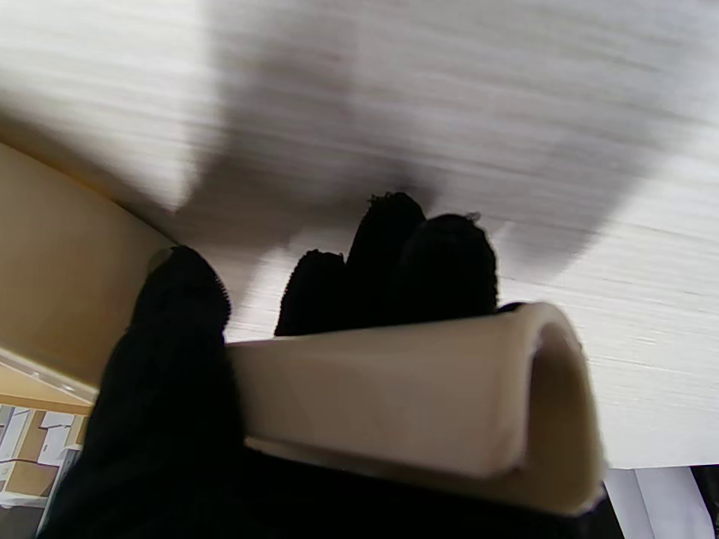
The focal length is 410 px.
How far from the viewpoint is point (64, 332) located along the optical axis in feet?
0.30

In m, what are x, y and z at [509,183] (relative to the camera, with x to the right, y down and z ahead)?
(0.035, -0.020, 0.094)

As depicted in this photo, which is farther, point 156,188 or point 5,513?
point 5,513

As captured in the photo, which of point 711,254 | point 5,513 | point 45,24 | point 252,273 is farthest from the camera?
point 5,513

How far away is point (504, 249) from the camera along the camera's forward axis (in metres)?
0.12

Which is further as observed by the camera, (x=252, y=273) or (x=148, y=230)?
(x=252, y=273)

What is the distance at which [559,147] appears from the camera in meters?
0.08

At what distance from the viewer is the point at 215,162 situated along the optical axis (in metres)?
0.10

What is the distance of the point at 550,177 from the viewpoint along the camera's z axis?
3.59 inches

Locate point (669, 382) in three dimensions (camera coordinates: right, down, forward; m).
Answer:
(0.163, 0.059, 0.207)

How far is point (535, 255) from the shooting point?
119 millimetres

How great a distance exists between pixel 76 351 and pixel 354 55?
0.09m

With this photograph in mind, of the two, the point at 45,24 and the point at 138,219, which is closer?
the point at 45,24

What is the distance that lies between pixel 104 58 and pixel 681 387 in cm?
27.8

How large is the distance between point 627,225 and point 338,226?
0.08 m

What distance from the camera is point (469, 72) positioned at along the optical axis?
0.237 feet

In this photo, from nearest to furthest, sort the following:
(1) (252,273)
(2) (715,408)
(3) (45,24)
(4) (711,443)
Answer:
(3) (45,24), (1) (252,273), (2) (715,408), (4) (711,443)

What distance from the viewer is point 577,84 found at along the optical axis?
0.07m

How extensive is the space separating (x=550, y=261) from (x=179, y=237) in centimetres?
11.8

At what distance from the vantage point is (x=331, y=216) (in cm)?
11.6

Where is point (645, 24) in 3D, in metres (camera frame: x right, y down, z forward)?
(0.043, -0.037, 0.061)

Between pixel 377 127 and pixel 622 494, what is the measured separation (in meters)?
0.80

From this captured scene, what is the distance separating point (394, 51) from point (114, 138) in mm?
70
